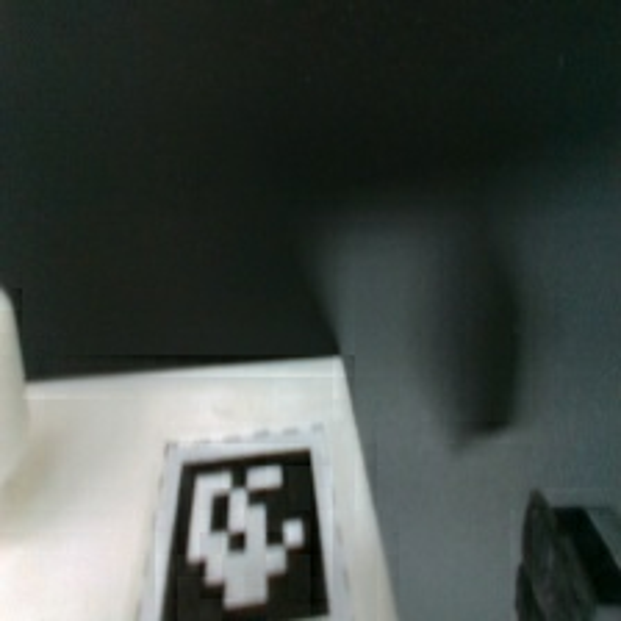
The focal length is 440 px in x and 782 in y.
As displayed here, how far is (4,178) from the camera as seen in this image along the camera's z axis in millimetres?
101
